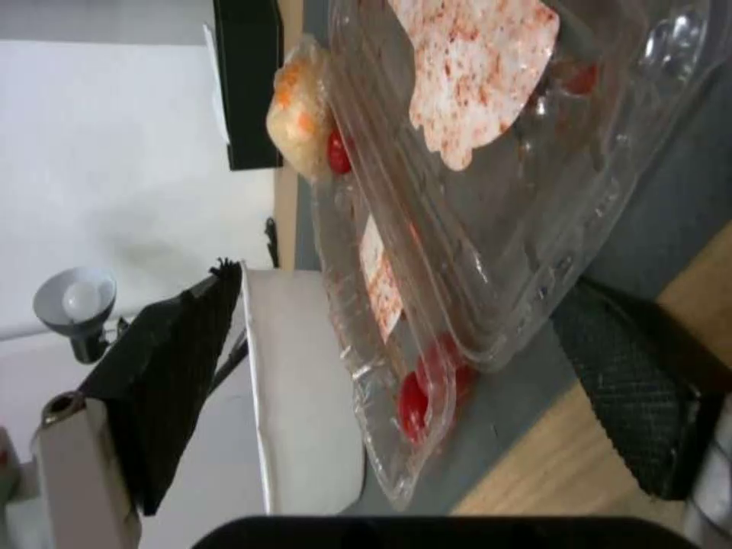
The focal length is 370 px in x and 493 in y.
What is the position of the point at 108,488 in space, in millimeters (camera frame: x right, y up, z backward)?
(-45, -28, -64)

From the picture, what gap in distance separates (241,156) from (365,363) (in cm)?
53.9

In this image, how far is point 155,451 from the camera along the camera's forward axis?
8.0cm

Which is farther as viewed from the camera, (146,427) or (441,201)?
(441,201)

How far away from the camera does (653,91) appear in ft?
0.292

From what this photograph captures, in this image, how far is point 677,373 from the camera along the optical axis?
7.4cm

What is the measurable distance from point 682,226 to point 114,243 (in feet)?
3.141

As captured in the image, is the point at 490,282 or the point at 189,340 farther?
the point at 490,282

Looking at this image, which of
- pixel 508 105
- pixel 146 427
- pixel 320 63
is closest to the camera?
pixel 146 427

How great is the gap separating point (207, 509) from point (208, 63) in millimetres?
887

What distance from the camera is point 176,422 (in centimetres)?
8.9

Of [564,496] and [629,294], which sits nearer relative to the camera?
[629,294]

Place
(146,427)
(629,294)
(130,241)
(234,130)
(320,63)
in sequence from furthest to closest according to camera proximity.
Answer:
(130,241), (234,130), (320,63), (629,294), (146,427)

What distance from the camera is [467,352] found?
15.5 cm

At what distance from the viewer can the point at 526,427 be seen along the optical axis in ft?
0.474

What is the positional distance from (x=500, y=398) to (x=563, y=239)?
6.4 cm

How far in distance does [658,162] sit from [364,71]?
0.643 feet

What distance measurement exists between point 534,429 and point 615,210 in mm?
70

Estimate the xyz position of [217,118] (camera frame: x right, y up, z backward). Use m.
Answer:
(-0.275, 0.211, -0.681)

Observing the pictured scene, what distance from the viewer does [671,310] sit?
0.298 feet

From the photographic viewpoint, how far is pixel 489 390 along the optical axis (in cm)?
16.5

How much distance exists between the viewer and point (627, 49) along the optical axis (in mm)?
95

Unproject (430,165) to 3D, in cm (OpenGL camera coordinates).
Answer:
(3.1, 4.0, -18.5)
